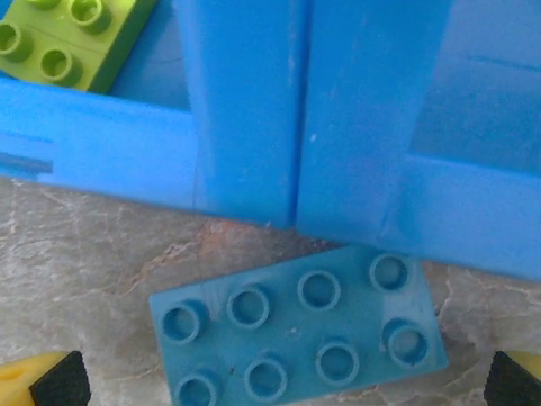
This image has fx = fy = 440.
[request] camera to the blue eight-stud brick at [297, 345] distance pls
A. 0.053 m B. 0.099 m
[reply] B
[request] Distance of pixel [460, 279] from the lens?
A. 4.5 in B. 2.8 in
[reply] A
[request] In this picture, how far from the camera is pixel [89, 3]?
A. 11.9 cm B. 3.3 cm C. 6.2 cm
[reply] A
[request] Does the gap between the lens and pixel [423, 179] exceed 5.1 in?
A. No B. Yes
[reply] A
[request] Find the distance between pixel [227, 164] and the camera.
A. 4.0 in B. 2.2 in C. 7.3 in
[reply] B
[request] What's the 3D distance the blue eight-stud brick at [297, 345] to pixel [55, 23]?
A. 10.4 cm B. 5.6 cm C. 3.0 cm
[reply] A
